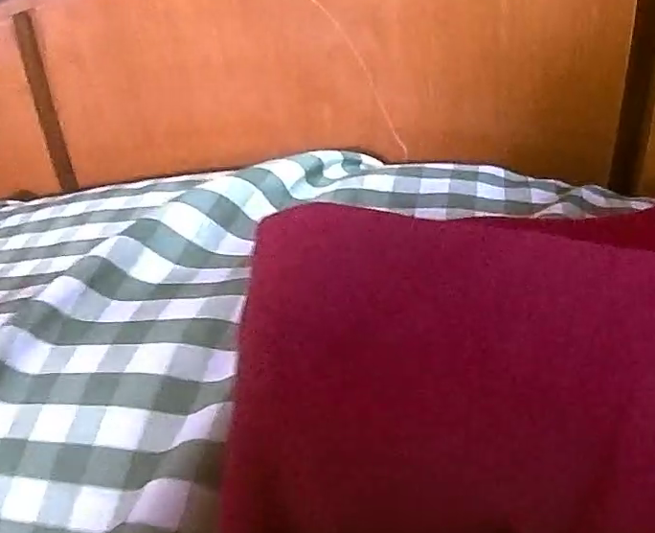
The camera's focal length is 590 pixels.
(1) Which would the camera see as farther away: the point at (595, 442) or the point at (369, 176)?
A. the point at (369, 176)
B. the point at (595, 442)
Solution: A.
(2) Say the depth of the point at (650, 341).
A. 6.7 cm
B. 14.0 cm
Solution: B.
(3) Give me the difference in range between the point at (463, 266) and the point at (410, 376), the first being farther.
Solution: 2.4 cm
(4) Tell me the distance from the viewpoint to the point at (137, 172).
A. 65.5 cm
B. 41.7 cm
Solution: B.
